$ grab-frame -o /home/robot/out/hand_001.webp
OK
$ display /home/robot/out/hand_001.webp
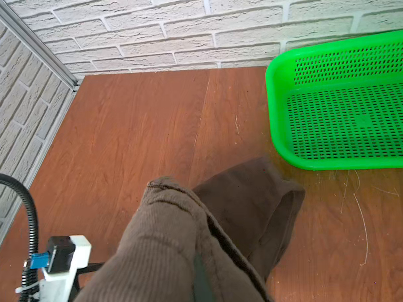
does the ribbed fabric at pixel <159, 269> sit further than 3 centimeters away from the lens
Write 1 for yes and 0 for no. 1
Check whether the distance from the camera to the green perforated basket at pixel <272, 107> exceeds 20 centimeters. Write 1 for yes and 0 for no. 1
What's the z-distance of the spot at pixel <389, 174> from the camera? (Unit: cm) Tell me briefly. 46.1 centimeters.
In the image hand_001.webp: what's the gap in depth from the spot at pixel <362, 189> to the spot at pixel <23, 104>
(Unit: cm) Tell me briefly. Approximately 23.8 centimeters.
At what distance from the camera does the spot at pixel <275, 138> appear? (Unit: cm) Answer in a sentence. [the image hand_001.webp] It's 43.6 centimeters away.
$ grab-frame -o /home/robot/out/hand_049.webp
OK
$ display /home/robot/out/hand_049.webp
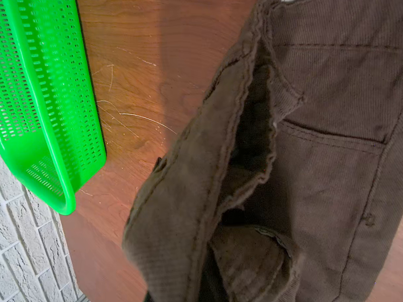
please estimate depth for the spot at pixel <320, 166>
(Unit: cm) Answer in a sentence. It's 19.6 centimeters away.
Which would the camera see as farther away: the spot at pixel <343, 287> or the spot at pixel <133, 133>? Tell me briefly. Farther: the spot at pixel <133, 133>
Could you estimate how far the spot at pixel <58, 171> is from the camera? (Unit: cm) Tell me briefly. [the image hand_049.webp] About 27.4 centimeters.
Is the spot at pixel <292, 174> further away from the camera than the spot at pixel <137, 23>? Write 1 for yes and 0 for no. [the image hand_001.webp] 0
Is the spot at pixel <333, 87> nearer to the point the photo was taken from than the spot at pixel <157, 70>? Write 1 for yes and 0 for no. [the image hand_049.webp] 1
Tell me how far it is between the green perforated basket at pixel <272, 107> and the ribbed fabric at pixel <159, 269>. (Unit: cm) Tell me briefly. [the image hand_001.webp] Somewhere around 43.9 centimeters.
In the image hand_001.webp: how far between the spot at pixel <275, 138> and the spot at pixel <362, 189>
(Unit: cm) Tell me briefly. Best guess: 18.9 centimeters.
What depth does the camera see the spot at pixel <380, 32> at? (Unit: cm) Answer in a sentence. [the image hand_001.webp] That's 52.1 centimeters.
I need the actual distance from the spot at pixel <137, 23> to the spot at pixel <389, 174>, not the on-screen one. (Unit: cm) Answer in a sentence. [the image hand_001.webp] It's about 66.0 centimeters.
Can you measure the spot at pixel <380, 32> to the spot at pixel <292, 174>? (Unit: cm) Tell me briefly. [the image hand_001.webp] 35.7 centimeters
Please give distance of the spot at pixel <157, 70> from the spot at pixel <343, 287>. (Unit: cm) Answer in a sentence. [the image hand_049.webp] I'd say 27.8 centimeters.
